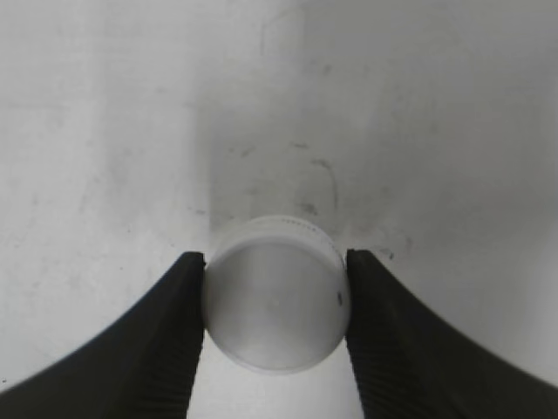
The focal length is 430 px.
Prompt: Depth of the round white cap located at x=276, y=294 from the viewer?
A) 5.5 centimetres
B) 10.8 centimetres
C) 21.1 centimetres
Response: B)

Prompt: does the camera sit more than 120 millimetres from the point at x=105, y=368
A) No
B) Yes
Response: A)

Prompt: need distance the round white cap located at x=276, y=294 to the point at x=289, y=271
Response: 0.7 centimetres

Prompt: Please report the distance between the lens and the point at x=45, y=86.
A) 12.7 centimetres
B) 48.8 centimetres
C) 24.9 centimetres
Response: A)

